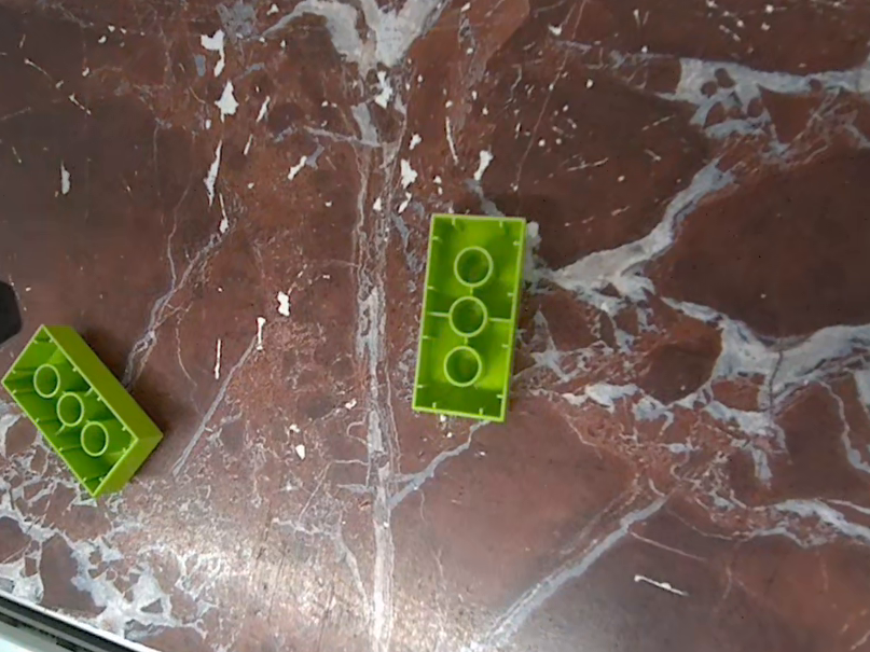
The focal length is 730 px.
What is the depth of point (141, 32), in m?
0.311
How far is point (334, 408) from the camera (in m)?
0.287
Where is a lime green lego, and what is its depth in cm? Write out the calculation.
Location: (60, 384)
Endpoints: (45, 437), (114, 378)
Size in pixels = √((114 − 45)² + (437 − 378)²) = 91 px
True size ≈ 4.0 cm
Depth = focal length × true size ÷ size in pixels = 730 × 4.0 ÷ 91 = 32.1 cm
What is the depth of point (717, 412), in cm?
24.5
